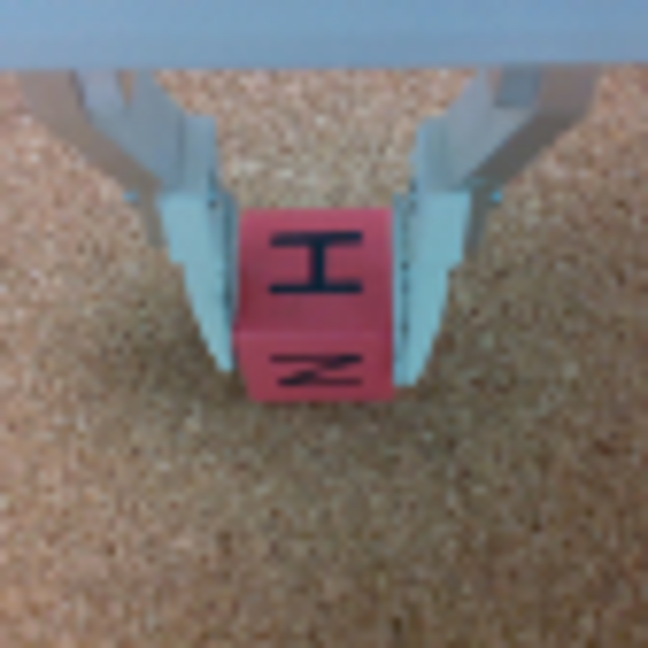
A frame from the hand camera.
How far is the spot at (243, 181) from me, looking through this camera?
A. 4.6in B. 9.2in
B
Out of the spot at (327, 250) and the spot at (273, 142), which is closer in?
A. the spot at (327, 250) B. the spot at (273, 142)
A
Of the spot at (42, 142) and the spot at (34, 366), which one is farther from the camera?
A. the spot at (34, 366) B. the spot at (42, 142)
B
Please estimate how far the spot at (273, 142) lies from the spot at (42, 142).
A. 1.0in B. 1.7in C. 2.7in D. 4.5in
C
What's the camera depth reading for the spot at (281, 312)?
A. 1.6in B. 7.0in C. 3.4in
B
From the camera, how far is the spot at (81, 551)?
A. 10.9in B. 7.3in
B
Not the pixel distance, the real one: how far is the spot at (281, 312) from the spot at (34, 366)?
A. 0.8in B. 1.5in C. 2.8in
C
